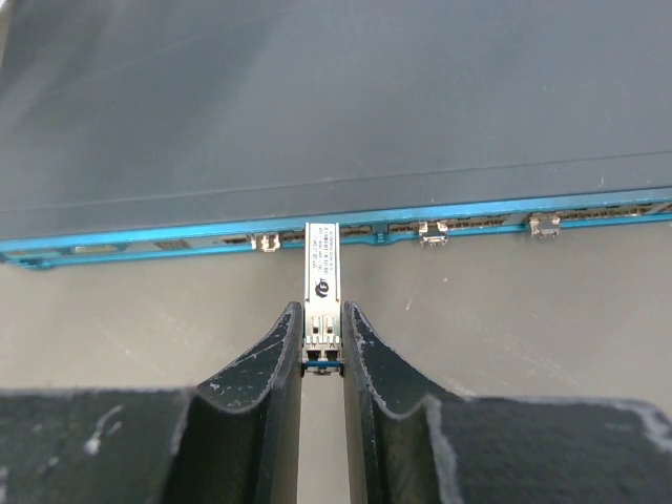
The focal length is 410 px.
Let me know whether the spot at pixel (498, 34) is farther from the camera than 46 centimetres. No
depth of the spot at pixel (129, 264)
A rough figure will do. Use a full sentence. The scene depth at the spot at pixel (129, 264) is 24 centimetres.
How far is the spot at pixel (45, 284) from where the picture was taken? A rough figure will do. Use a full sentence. From the lens, the spot at pixel (45, 284) is about 24 centimetres away.
